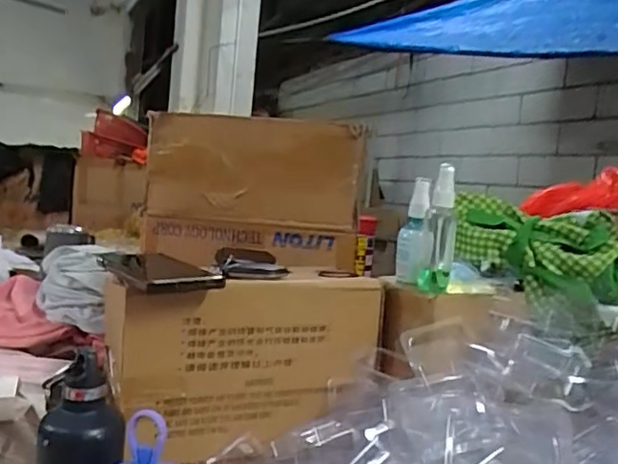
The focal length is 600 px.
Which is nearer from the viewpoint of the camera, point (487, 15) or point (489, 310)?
point (489, 310)

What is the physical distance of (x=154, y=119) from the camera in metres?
0.97

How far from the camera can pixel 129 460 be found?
0.45 metres

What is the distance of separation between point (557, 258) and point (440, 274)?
142mm

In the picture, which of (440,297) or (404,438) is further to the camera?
(440,297)

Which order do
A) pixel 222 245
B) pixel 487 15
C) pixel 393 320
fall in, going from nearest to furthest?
pixel 393 320, pixel 222 245, pixel 487 15

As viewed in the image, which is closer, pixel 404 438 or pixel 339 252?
pixel 404 438

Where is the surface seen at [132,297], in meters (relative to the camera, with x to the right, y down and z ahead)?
(-0.168, 0.062, 0.562)

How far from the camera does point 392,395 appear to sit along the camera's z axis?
0.57m

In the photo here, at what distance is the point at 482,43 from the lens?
2.31 metres

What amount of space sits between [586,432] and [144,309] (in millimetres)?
417

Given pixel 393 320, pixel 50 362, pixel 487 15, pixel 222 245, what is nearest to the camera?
pixel 50 362

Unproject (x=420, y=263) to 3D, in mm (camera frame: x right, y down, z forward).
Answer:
(127, 36, 683)

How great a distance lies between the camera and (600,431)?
525mm

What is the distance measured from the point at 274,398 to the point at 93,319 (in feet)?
0.76

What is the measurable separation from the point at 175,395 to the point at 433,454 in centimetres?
25.1

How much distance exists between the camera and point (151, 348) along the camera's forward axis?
0.58m

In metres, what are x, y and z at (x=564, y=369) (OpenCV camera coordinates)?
(0.245, 0.132, 0.578)

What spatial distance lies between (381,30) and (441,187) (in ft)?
7.52

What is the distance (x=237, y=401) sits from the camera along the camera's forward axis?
61.9 cm

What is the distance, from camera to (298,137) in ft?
2.94

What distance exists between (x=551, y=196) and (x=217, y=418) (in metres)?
0.55

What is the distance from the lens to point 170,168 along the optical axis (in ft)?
3.03
